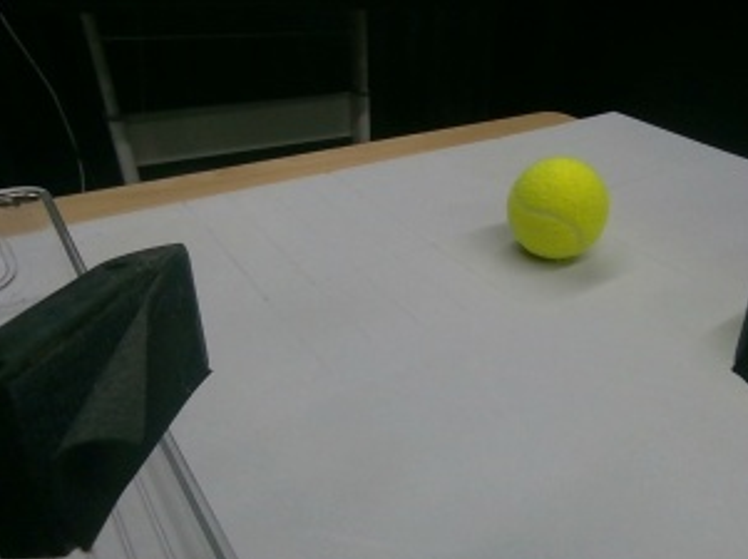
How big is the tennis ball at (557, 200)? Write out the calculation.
True size ≈ 6.3 cm
Edges: (557, 157), (557, 257)
Apparent size = 257 - 157 = 100 px
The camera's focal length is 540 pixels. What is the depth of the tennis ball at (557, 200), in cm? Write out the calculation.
Distance = focal length * true size / apparent size = 540 * 6.3 / 100 = 34.0 cm
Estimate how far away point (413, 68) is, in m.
1.701
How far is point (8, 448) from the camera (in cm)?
5.3
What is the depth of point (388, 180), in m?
0.464
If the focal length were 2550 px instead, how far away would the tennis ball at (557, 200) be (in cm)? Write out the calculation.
Distance = focal length * true size / apparent size = 2550 * 6.3 / 100 = 160.7 cm
